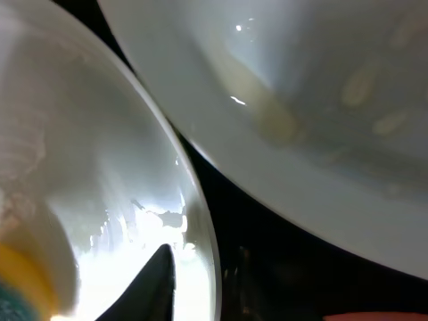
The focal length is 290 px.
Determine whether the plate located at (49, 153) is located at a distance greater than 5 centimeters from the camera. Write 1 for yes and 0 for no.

1

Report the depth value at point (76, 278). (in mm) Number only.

120

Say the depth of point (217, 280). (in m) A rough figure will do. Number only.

0.10

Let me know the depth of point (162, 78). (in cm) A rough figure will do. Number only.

8

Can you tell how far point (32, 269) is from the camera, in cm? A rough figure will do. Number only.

12

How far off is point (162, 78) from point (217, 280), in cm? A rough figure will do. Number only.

7

